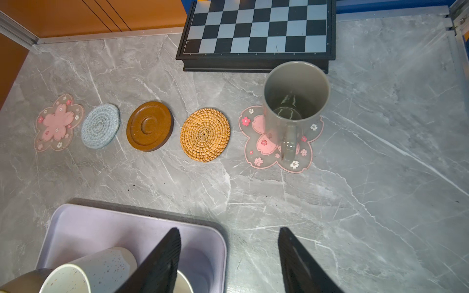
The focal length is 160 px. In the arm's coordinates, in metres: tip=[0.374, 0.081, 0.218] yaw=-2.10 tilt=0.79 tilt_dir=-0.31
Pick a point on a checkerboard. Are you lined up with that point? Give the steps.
Checkerboard: at (256, 25)
Where the gripper would land if lowered vertically: (251, 209)
Gap right in the picture ≈ 0.027 m
Gap up in the picture ≈ 0.339 m
Picture right, in the arm's axes = (cos(yaw), sin(yaw)) = (cos(-2.10), sin(-2.10)) = (-0.505, -0.863)
Picture up, in the arm's axes = (-sin(yaw), cos(yaw)) = (0.863, -0.505)
Move = gap right × picture right + gap up × picture up = 0.027 × (-0.505, -0.863) + 0.339 × (0.863, -0.505) = (0.279, -0.194) m
Target = tip + move = (0.374, 0.081) + (0.279, -0.194) = (0.653, -0.113) m
Length of the move = √(0.279² + (-0.194)²) = 0.340 m
Lined up (within 0.02 m)? 0.340 ≥ 0.02, so no
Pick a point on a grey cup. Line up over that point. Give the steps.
Grey cup: at (295, 101)
Where the gripper would land if lowered vertically: (251, 209)
Gap right in the picture ≈ 0.084 m
Gap up in the picture ≈ 0.161 m
Picture right, in the arm's axes = (cos(yaw), sin(yaw)) = (cos(-2.10), sin(-2.10)) = (-0.505, -0.863)
Picture up, in the arm's axes = (-sin(yaw), cos(yaw)) = (0.863, -0.505)
Move = gap right × picture right + gap up × picture up = 0.084 × (-0.505, -0.863) + 0.161 × (0.863, -0.505) = (0.097, -0.154) m
Target = tip + move = (0.374, 0.081) + (0.097, -0.154) = (0.471, -0.073) m
Length of the move = √(0.097² + (-0.154)²) = 0.182 m
Lined up before the move (within 0.02 m)? 0.182 ≥ 0.02, so no
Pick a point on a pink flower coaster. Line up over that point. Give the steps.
Pink flower coaster: at (256, 149)
Where the gripper would land if lowered vertically: (251, 209)
Gap right in the picture ≈ 0.013 m
Gap up in the picture ≈ 0.099 m
Picture right, in the arm's axes = (cos(yaw), sin(yaw)) = (cos(-2.10), sin(-2.10)) = (-0.505, -0.863)
Picture up, in the arm's axes = (-sin(yaw), cos(yaw)) = (0.863, -0.505)
Move = gap right × picture right + gap up × picture up = 0.013 × (-0.505, -0.863) + 0.099 × (0.863, -0.505) = (0.079, -0.061) m
Target = tip + move = (0.374, 0.081) + (0.079, -0.061) = (0.453, 0.020) m
Length of the move = √(0.079² + (-0.061)²) = 0.100 m
Lined up before the move (within 0.02 m)? 0.100 ≥ 0.02, so no
